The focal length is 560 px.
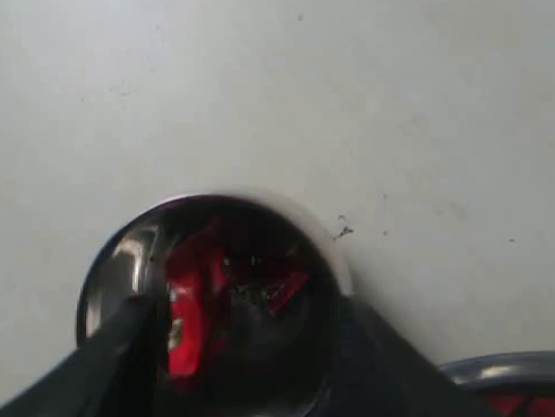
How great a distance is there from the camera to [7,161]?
226 millimetres

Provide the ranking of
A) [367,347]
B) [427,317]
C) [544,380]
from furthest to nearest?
1. [427,317]
2. [544,380]
3. [367,347]

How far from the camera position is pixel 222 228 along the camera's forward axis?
15.4 centimetres

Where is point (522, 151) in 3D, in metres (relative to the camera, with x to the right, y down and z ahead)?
(0.088, -0.021, 0.208)

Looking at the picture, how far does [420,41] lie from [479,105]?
0.033 m

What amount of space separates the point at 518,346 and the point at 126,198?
155 mm

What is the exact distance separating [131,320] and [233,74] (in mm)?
139

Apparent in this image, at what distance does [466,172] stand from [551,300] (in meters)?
0.053

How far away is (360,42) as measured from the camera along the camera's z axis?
0.215 meters

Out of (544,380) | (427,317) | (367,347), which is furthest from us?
(427,317)

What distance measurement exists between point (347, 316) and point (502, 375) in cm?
8.7

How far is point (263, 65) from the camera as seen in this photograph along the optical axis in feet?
0.715

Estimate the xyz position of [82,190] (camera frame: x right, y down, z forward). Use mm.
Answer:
(-79, -7, 222)

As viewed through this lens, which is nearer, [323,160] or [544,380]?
[544,380]

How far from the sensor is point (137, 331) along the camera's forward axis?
99mm

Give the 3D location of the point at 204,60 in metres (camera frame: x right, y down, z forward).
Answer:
(-0.029, -0.059, 0.220)

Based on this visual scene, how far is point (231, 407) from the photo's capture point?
153 millimetres

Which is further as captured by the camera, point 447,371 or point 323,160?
point 323,160

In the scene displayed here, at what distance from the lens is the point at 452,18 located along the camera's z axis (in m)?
0.212

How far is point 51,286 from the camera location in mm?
222

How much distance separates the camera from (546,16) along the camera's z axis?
8.24 inches

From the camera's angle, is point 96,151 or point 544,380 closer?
point 544,380

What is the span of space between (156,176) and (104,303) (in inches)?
3.35
